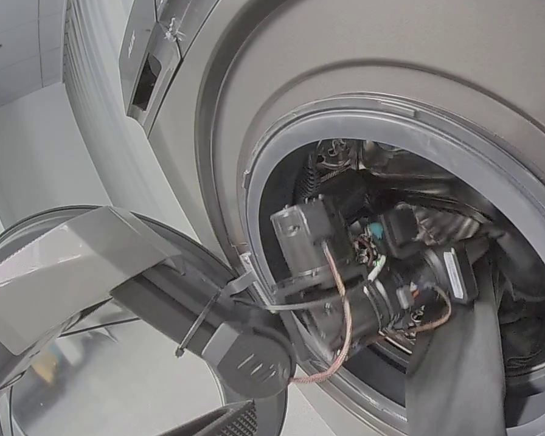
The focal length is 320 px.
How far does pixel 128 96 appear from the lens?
39.3 centimetres

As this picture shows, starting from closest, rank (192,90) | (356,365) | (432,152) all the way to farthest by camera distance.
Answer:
(432,152), (192,90), (356,365)

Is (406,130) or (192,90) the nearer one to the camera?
(406,130)

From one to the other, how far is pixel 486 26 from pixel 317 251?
6.89 inches

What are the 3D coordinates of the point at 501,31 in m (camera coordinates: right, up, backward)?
(0.075, 0.071, -0.085)

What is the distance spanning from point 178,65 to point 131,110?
174mm

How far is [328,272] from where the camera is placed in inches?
8.84

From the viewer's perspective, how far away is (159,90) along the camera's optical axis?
33.0cm

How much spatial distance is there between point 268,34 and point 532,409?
1.092ft

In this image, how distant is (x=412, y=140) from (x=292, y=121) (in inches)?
3.40

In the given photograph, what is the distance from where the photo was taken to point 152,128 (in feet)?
1.320

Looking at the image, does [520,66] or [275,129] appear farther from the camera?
[275,129]

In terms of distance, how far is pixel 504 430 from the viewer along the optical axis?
17.4 centimetres

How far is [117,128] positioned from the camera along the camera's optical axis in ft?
8.130

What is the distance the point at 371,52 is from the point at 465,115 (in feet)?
0.179

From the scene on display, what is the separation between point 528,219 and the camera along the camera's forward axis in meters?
0.104

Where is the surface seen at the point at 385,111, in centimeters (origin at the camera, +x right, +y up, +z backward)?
(5.1, 5.3, -14.3)

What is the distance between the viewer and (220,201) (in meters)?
0.359

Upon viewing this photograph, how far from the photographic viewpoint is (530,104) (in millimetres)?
88

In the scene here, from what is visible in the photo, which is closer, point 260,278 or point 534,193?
point 534,193

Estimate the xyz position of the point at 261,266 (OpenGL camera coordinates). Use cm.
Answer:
(-1.2, -5.1, -34.7)

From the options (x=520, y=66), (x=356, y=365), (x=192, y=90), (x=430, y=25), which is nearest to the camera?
(x=520, y=66)

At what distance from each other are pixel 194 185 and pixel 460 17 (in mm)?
327
